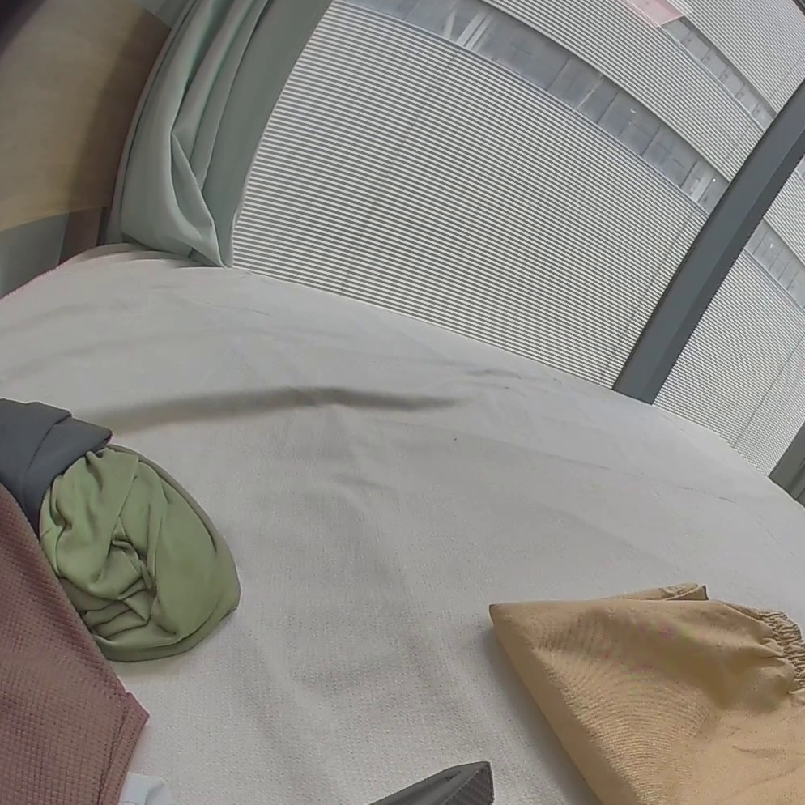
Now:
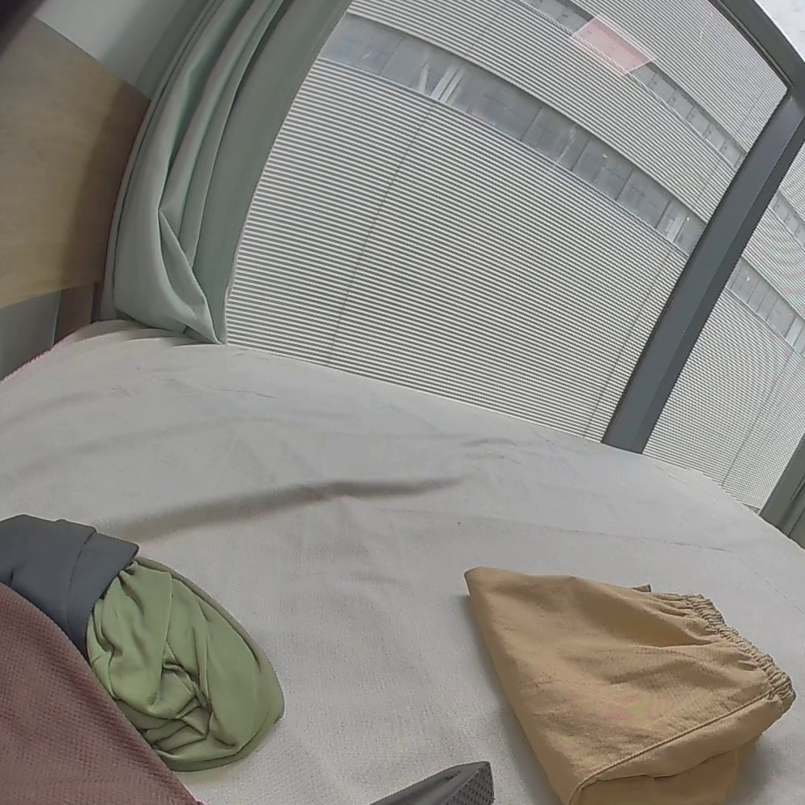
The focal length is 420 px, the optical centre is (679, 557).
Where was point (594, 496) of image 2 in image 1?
[599, 439]
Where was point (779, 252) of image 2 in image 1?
[804, 219]
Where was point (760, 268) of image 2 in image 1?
[783, 234]
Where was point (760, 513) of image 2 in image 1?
[770, 475]
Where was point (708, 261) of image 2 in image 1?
[728, 221]
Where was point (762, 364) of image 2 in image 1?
[779, 329]
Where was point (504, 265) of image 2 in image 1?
[522, 205]
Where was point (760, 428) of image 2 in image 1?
[773, 395]
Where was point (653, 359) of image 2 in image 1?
[669, 314]
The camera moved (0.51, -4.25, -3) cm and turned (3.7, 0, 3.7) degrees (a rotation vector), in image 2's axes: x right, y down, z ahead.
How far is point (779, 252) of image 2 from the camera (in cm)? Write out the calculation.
In image 1: (804, 219)
Lens distortion: too large to triangulate
Depth by eye ≈ 139.0 cm
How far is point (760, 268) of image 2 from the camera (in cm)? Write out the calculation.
In image 1: (783, 234)
Lens distortion: too large to triangulate
Depth by eye ≈ 138.5 cm
